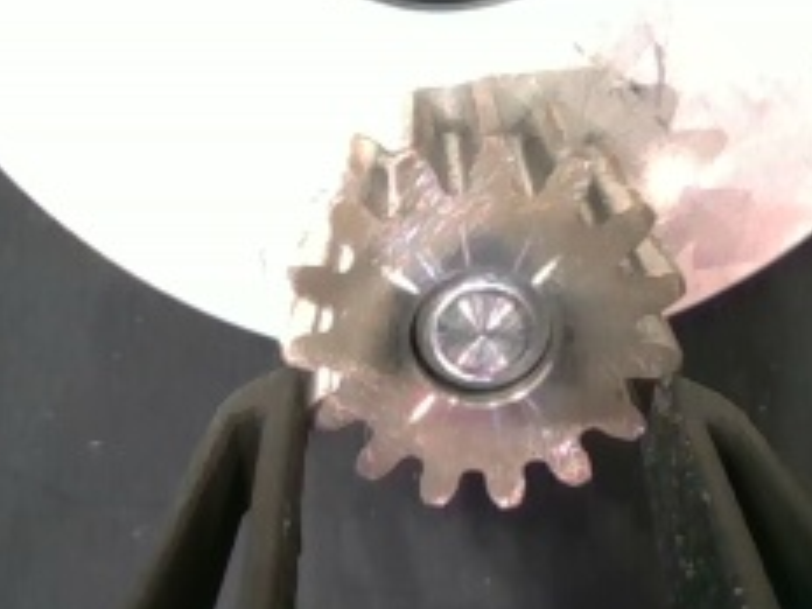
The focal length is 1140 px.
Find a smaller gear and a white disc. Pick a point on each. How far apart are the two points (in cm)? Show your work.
Smaller gear: at (491, 288), depth ≈ 11.3 cm
White disc: at (162, 68), depth ≈ 13.0 cm
Gap across the image ≈ 4.5 cm
Depth gap = 13.0 − 11.3 = 1.7 cm
Straight-line distance = √(gap across the image² + depth gap²) = √(4.5² + 1.7²) = 4.8 cm
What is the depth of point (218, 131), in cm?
13.3
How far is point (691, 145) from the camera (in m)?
0.13
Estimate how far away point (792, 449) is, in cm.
16.2
